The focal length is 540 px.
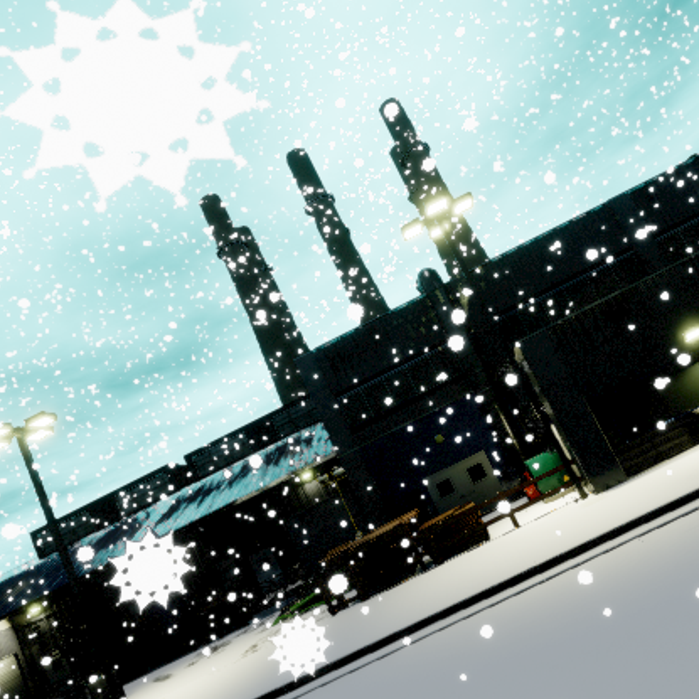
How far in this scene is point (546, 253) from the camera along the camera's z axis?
2431cm

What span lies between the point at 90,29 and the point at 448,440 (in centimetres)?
2404

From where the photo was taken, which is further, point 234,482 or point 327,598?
point 234,482

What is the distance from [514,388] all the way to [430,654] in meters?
13.9

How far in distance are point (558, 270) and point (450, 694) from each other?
20499mm

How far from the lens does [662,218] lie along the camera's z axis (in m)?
23.5

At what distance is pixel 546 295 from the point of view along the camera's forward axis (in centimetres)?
2401

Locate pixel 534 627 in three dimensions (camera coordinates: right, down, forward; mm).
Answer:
(3020, 4529, 8125)

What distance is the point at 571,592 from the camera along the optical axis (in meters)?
8.83

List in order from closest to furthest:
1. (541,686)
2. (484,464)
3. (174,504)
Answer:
(541,686) → (484,464) → (174,504)

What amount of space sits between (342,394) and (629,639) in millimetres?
19193

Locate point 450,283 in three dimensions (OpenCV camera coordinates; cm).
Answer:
(475, -291, 2474)

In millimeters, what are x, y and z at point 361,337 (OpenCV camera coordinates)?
(675, -432, 25347)

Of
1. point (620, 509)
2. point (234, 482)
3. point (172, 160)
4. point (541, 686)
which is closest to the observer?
point (172, 160)

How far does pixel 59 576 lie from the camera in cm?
2914

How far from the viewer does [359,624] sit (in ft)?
43.6

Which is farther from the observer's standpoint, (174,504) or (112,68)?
(174,504)

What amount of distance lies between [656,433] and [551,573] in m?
6.91

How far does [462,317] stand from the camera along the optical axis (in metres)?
5.99

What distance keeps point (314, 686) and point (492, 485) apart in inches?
558

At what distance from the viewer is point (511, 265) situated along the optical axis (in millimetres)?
24546

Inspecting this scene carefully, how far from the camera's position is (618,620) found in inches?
270

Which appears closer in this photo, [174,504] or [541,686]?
[541,686]
